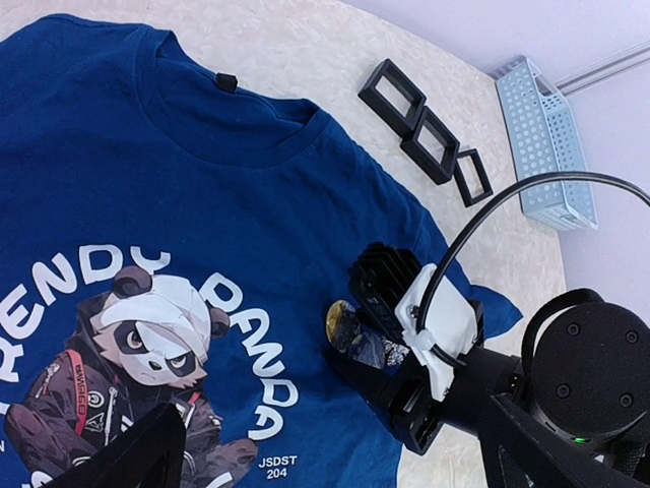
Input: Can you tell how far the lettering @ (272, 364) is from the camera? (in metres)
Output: 0.250 metres
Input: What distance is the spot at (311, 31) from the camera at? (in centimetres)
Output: 33.9 centimetres
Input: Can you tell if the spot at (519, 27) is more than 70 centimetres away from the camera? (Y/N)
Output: N
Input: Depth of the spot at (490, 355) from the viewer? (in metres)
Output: 0.206 metres
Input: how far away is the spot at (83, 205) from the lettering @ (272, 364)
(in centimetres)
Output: 17.4 centimetres
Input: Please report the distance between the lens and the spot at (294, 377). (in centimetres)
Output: 25.6 centimetres
